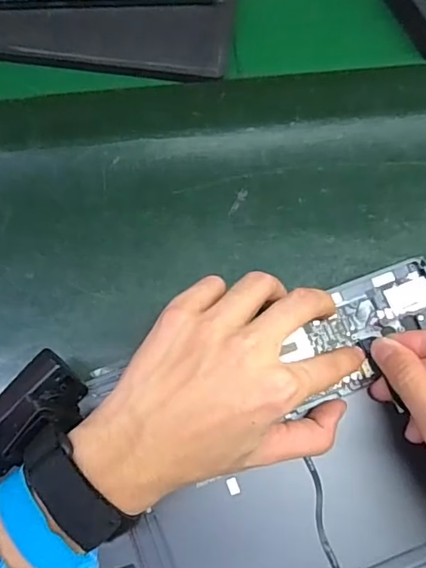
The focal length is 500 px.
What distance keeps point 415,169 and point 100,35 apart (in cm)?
25.8

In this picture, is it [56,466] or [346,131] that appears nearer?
[56,466]

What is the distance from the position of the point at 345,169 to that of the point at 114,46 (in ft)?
0.66

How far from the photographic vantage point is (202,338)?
249 mm

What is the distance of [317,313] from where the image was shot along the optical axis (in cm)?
27.6

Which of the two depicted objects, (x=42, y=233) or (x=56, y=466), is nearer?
(x=56, y=466)

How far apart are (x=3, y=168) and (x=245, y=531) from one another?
29.3 cm

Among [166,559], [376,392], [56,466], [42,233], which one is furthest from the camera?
[42,233]

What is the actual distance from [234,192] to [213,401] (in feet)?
0.58

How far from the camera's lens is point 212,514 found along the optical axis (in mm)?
289

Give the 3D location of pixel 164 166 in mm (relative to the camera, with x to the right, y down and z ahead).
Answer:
(-36, -86, 363)

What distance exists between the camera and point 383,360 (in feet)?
0.99

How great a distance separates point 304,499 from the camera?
294 mm

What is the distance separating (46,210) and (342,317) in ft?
0.71

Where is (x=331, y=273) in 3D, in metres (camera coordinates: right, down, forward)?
(0.082, -0.007, 0.358)

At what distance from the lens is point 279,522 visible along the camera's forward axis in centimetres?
28.9

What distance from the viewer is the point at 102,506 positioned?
229mm

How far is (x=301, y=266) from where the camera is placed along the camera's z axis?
0.36 metres

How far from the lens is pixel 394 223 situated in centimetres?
37.1

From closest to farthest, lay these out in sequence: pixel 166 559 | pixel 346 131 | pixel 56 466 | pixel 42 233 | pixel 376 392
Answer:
pixel 56 466 → pixel 166 559 → pixel 376 392 → pixel 42 233 → pixel 346 131

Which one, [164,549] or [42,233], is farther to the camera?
[42,233]

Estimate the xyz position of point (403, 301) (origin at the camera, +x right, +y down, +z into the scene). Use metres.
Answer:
(0.120, 0.012, 0.329)

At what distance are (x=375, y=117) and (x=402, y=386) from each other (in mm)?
209
